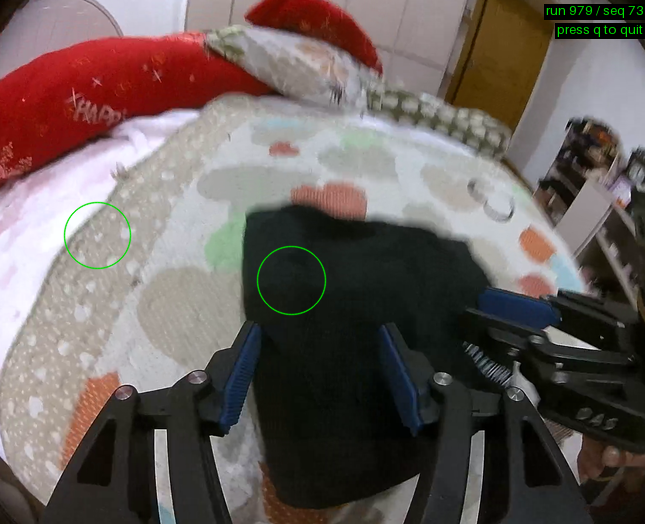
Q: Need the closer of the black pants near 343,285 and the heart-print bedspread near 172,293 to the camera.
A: Going with the black pants.
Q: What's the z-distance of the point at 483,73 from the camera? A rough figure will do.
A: 181 centimeters.
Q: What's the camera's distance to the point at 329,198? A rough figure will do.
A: Depth: 31 centimeters.
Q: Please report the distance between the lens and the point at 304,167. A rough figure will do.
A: It's roughly 34 centimeters from the lens.
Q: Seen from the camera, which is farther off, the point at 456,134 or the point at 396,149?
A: I think the point at 456,134.
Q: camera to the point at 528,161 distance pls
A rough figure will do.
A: It's about 209 centimeters away.
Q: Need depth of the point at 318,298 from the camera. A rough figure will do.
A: The depth is 15 centimeters.
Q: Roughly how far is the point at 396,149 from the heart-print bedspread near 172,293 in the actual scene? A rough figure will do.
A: Looks like 43 centimeters.
